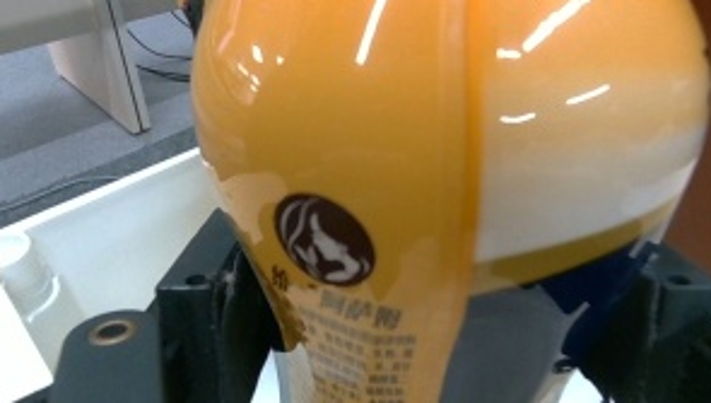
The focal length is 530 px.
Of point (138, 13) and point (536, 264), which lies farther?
point (138, 13)

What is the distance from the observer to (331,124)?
4.9 cm

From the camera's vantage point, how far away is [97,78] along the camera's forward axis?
5.057 ft

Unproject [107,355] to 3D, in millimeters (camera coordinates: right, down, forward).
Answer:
(-29, 18, 62)

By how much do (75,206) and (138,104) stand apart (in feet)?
4.659

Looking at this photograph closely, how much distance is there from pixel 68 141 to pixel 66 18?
0.380 meters

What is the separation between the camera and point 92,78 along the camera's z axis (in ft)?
5.163

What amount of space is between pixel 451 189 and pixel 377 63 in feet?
0.045

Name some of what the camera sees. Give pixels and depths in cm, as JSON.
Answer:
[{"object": "bottle", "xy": [437, 121], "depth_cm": 4.8}]

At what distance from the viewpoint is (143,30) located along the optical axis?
203.0 centimetres

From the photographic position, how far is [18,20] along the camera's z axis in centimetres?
119.8

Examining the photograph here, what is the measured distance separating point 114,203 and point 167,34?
2.012 m

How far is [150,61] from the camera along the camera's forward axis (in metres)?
1.862

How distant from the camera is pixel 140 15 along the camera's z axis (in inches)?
54.43

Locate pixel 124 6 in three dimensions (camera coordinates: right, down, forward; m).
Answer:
(-0.592, -0.500, 1.341)

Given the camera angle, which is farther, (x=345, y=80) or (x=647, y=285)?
(x=647, y=285)

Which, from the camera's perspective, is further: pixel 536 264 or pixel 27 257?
pixel 27 257

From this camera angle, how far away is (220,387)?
0.239 feet
